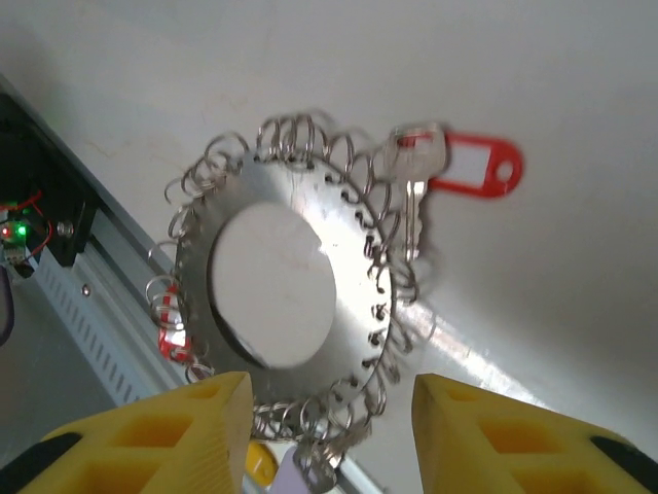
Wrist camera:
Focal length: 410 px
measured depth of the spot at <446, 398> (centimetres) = 7.7
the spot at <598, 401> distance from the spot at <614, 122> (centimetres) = 9.0
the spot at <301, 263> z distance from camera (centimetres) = 19.7
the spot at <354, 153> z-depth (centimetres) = 17.9
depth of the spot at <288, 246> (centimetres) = 20.1
